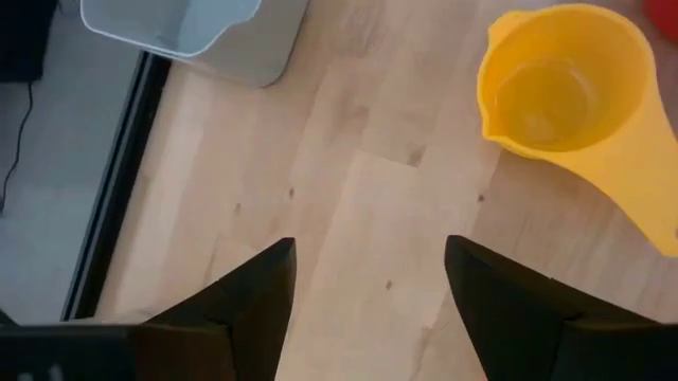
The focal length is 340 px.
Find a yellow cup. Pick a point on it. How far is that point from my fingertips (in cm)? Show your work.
Where the fingertips would meet: at (373, 253), depth: about 11.0 cm
Yellow cup: at (573, 112), depth: about 20.2 cm
Ahead = object depth - fingertip depth = 20.2 - 11.0 = 9.2 cm
Right of the fingertips: about 12.7 cm
Down from the fingertips: about -6.7 cm
Total distance = sqrt(ahead^2 + right^2 + down^2) = sqrt(9.2^2 + 12.7^2 + (-6.7)^2) = 17.1 cm
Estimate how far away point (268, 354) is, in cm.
7.7
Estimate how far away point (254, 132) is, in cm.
28.5
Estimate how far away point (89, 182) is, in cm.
165.0
